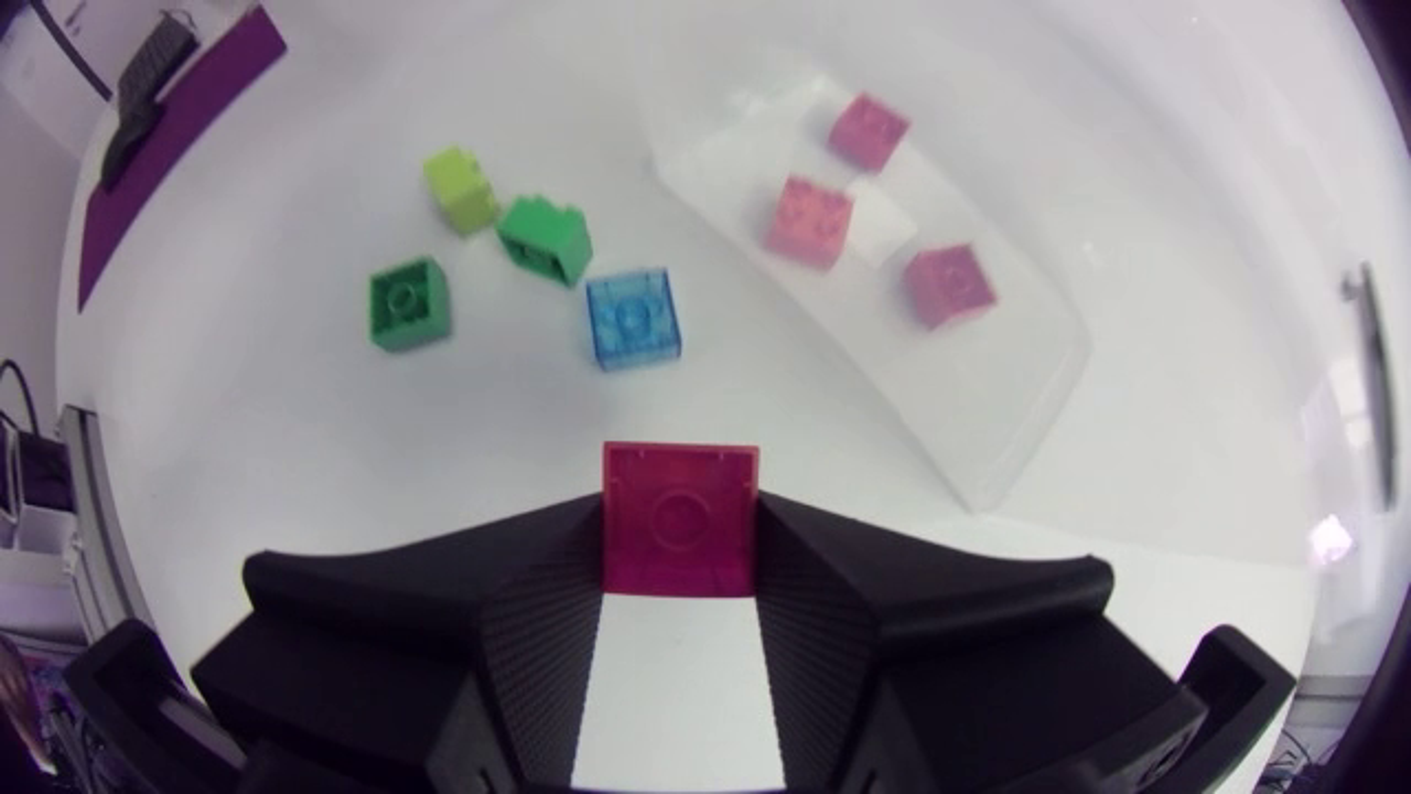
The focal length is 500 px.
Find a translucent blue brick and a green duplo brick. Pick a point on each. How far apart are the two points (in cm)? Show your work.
Translucent blue brick: at (629, 298), depth ≈ 18.6 cm
Green duplo brick: at (408, 316), depth ≈ 18.7 cm
Offset in the image plane ≈ 9.5 cm
Depth offset = 18.7 - 18.6 = 0.1 cm
Distance = √(offset in the image plane² + depth offset²) = √(9.5² + 0.1²) = 9.5 cm
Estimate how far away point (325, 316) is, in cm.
20.3
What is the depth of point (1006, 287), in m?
0.219
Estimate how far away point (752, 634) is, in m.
0.173
